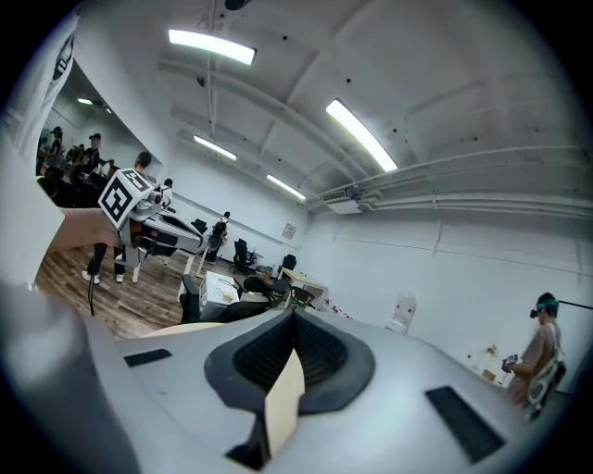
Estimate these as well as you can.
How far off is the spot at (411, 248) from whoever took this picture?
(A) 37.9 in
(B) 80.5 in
B
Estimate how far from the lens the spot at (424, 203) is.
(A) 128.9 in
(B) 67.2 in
B
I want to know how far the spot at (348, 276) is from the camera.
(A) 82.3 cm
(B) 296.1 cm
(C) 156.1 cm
B
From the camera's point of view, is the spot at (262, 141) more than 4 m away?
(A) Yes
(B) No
B
